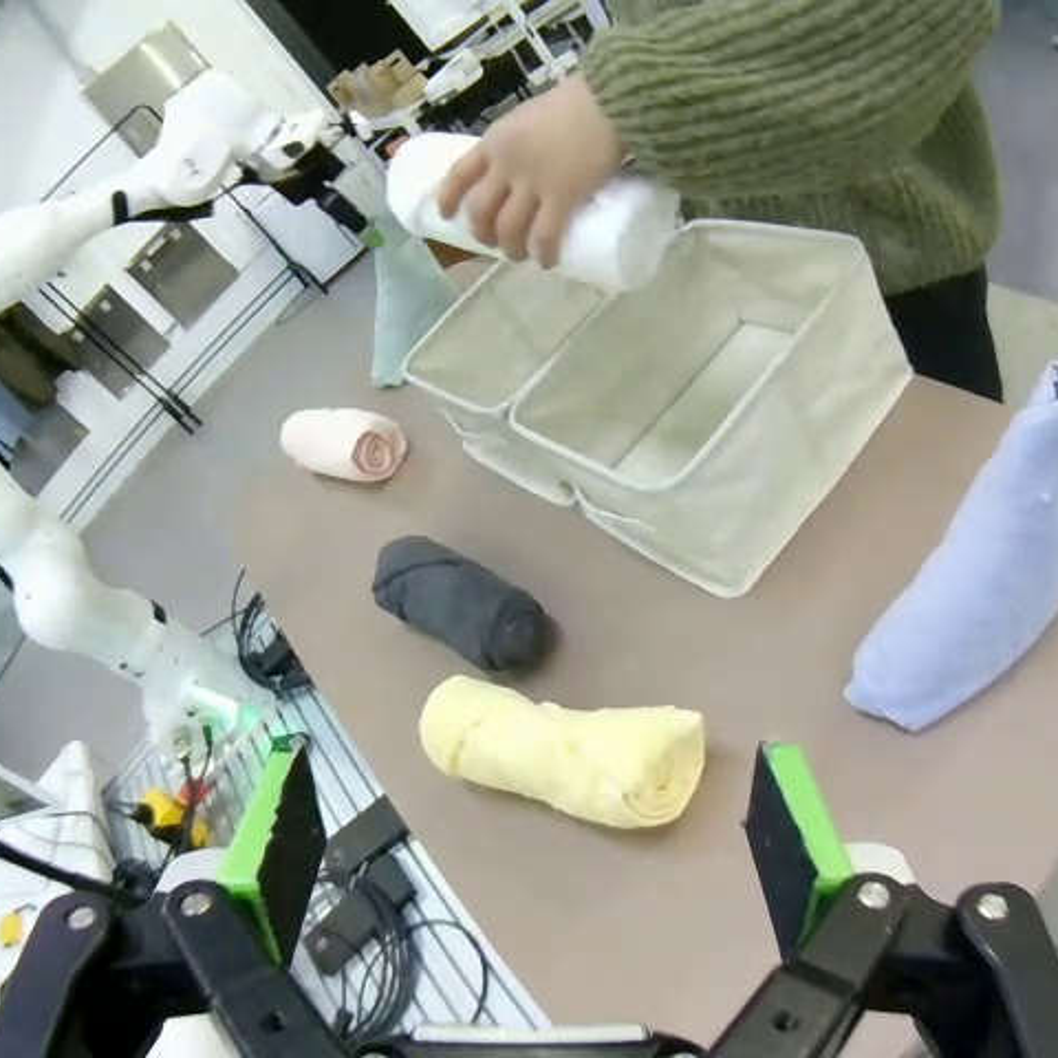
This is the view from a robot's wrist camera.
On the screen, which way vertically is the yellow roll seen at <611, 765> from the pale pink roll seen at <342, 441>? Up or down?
down

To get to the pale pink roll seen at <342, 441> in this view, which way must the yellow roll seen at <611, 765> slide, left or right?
left

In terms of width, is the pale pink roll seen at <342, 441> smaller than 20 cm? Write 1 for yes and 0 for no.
1

